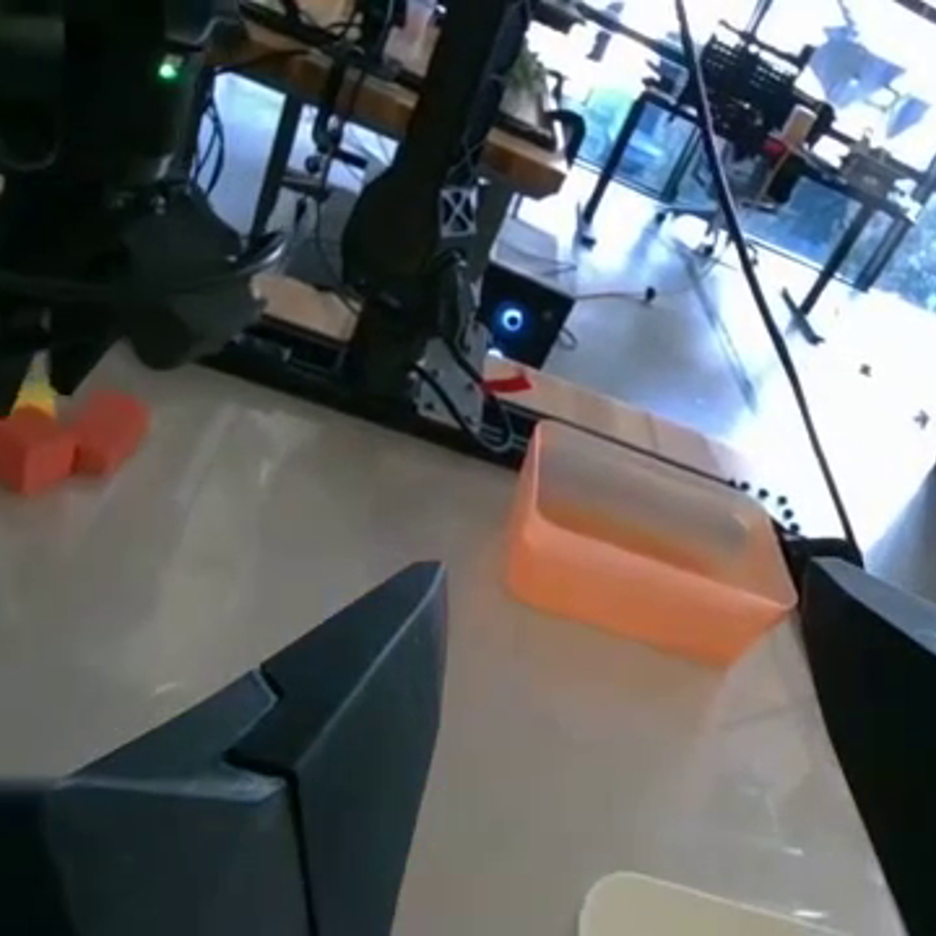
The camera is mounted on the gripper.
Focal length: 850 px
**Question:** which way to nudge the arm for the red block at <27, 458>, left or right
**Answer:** left

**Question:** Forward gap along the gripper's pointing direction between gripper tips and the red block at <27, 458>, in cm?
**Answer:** ~30.3 centimeters

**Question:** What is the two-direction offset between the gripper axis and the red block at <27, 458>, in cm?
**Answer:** left: 28.4 centimeters, down: 9.3 centimeters

